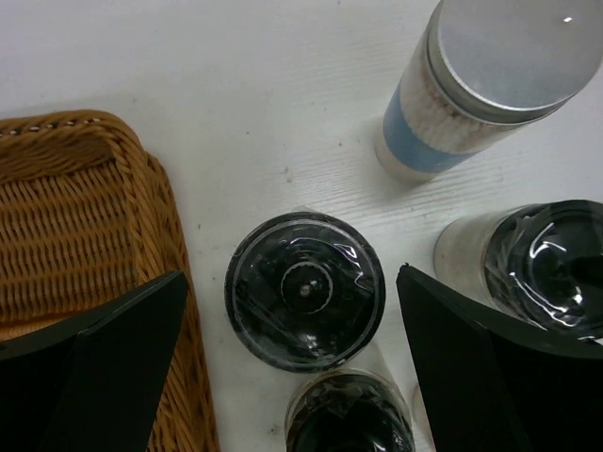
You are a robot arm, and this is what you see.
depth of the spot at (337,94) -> Somewhere near 10.9 inches.
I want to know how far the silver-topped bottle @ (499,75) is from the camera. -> Maybe 4.8 inches.
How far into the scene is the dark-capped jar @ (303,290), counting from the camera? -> The dark-capped jar @ (303,290) sits about 5.5 inches away.
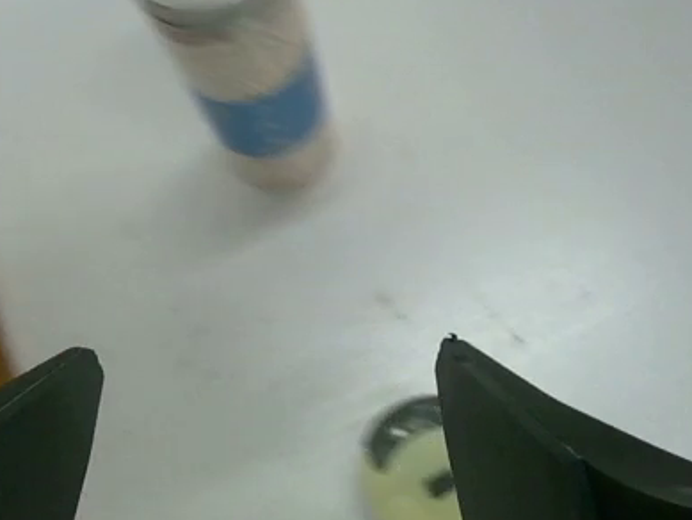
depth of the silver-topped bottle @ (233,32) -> Somewhere near 9.7 inches.
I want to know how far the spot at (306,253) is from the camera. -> Maybe 14.2 inches.
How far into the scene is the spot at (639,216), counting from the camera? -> The spot at (639,216) sits about 13.7 inches away.
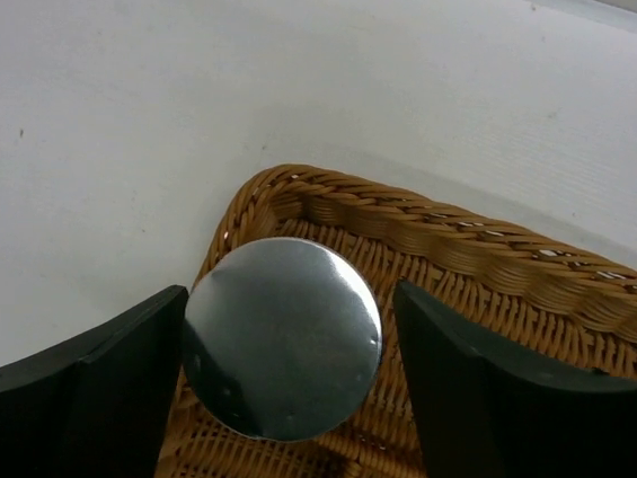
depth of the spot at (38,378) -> Somewhere near 2.8 inches.
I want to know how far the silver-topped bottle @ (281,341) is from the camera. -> Maybe 4.9 inches.
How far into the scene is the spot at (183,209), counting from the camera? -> The spot at (183,209) sits about 11.6 inches away.
